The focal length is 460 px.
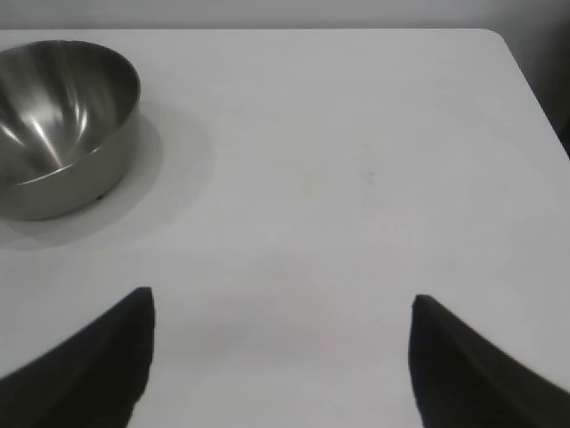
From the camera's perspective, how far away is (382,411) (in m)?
0.31

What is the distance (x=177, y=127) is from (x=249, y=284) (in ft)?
0.76

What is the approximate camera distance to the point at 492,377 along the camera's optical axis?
0.08 metres

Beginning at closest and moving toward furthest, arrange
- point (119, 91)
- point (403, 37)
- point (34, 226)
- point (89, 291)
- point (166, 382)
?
point (166, 382), point (89, 291), point (34, 226), point (119, 91), point (403, 37)

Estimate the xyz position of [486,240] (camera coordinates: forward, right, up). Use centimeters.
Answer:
(40.2, 17.4, -3.2)

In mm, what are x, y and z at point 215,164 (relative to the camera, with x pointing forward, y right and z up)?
(480, -76, 42)

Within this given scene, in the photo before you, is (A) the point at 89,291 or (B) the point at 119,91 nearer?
(A) the point at 89,291

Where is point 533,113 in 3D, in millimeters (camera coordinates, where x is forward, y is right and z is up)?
(519, 277, 102)

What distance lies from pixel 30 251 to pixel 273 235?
21.6 cm

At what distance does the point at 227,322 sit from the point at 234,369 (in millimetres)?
38

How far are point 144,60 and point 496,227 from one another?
0.49 metres

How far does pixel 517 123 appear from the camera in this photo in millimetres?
508

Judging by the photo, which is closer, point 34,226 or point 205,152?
point 34,226

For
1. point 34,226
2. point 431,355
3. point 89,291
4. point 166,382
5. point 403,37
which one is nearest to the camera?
point 431,355

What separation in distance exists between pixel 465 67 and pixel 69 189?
1.586 feet

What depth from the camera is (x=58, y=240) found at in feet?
1.37

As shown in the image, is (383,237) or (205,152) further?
(205,152)

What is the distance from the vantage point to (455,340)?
0.315 feet

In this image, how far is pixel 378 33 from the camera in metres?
0.65

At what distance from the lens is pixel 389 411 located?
0.31 meters

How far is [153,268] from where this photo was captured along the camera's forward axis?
0.39 m

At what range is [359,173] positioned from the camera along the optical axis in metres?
0.46

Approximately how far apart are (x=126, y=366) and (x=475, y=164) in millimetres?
436
